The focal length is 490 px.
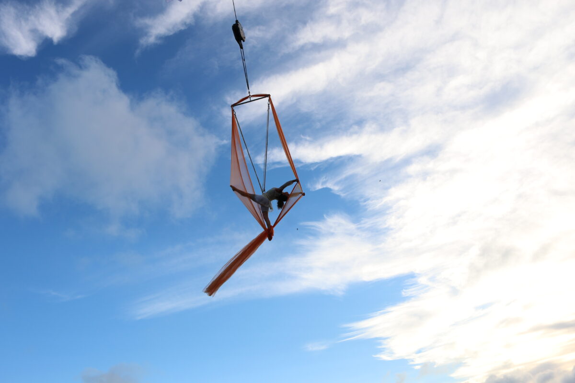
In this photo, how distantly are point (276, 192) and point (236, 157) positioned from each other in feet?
3.60

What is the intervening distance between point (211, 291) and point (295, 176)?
289 centimetres

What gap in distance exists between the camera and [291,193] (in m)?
10.2

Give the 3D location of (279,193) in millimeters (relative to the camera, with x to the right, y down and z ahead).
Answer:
(-165, 45, 10250)

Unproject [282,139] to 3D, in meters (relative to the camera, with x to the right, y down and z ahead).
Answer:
(-0.11, -1.11, 10.40)

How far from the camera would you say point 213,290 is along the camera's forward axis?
952cm

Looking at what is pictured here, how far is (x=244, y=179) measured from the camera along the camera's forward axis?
9.98 meters

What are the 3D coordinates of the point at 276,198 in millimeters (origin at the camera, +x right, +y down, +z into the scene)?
(-226, 155, 10297)

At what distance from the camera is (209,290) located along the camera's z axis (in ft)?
31.0

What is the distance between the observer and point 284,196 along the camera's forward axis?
10219 mm

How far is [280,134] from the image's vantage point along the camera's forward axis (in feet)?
34.3

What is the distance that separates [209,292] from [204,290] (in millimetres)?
94

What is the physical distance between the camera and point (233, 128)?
1035 centimetres

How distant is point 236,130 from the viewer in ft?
34.0

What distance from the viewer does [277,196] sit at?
33.7ft
